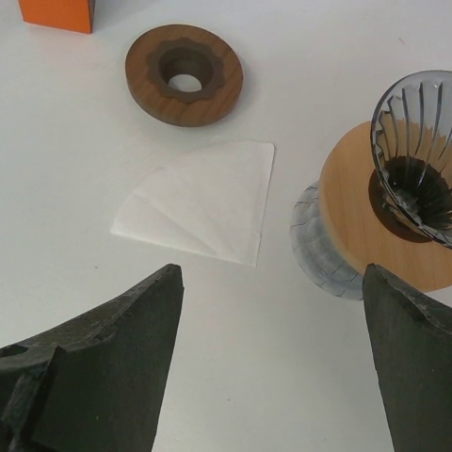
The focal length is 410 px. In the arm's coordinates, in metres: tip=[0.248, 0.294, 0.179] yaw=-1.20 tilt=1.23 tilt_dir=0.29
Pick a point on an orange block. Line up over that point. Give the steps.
Orange block: pixel (64, 18)
Going straight down, the gripper lands at: (222, 320)
Offset right in the picture: about -0.151 m
Offset up in the picture: about 0.250 m
Picture right, in the arm's axes = (cos(yaw), sin(yaw)) = (cos(-1.20), sin(-1.20)) = (0.362, -0.932)
Picture up, in the arm's axes = (-sin(yaw), cos(yaw)) = (0.932, 0.362)
Move = offset right * picture right + offset up * picture up = -0.151 * (0.362, -0.932) + 0.250 * (0.932, 0.362) = (0.178, 0.231) m
Goal = tip + move = (0.248, 0.294) + (0.178, 0.231) = (0.426, 0.525) m
Distance to move = sqrt(0.178^2 + 0.231^2) = 0.292 m
Lined up already (within 0.02 m)? 0.292 >= 0.02, so no
